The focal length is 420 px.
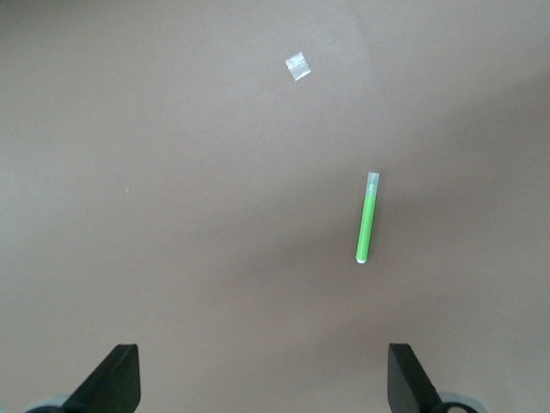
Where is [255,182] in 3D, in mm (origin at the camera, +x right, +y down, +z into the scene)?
(-26, -35, 600)

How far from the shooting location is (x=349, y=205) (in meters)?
0.59

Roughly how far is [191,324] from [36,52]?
45.2cm

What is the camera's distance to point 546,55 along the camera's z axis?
520 mm

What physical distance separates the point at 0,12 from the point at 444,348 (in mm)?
795

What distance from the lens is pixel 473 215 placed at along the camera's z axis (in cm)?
58.1

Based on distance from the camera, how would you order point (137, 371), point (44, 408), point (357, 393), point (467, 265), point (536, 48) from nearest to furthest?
point (44, 408), point (137, 371), point (536, 48), point (467, 265), point (357, 393)

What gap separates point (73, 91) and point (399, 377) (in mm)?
600

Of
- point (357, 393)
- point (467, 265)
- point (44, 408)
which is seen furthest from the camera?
point (357, 393)

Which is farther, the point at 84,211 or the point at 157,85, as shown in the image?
the point at 84,211

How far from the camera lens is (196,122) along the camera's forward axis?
1.927 feet

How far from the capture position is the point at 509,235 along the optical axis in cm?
58.3

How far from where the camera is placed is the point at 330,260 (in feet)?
2.03

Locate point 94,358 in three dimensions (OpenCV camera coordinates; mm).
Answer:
(-294, 246, 700)

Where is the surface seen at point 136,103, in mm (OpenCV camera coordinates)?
(-193, -144, 589)

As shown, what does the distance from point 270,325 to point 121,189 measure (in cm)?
30.2

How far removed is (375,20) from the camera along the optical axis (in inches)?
20.89

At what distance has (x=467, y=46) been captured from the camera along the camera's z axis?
20.75 inches

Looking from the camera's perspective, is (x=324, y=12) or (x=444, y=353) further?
(x=444, y=353)

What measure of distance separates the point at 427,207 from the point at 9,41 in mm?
625

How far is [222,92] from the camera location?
1.882 ft

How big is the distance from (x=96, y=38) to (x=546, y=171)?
0.64 metres

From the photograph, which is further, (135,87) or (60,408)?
(135,87)
